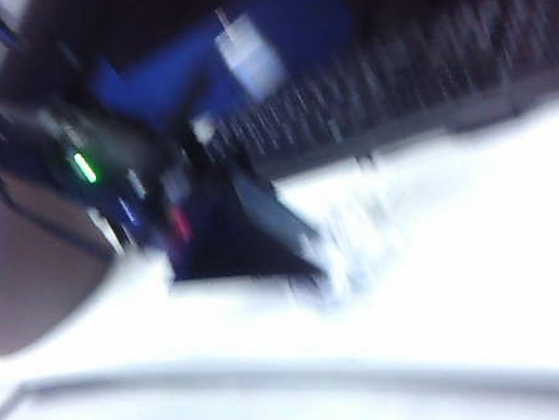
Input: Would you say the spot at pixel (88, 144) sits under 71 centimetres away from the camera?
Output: yep
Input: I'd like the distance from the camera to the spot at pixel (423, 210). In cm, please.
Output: About 35.6 centimetres.
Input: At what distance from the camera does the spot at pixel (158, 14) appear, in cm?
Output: The camera is 59.2 centimetres from the spot at pixel (158, 14).
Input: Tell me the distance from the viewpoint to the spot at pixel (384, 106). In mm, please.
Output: I'd estimate 455 millimetres.
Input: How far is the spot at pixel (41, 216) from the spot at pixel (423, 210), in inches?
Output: I'd say 13.9 inches.
